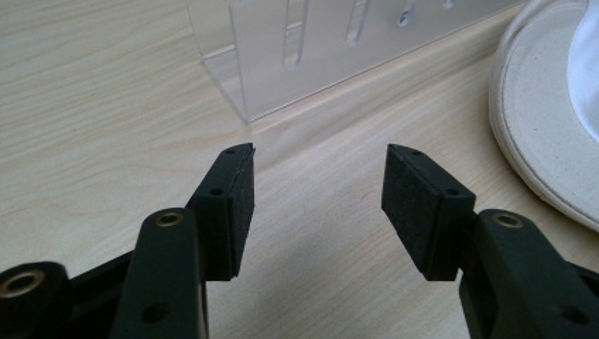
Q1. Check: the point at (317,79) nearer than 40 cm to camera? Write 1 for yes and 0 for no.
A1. 1

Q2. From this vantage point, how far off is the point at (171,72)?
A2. 18.9 cm

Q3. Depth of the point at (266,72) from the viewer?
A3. 14.7 cm

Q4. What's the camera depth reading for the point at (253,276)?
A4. 12.7 cm

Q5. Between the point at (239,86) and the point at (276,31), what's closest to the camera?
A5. The point at (276,31)

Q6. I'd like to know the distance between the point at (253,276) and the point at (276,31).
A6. 10.4 cm

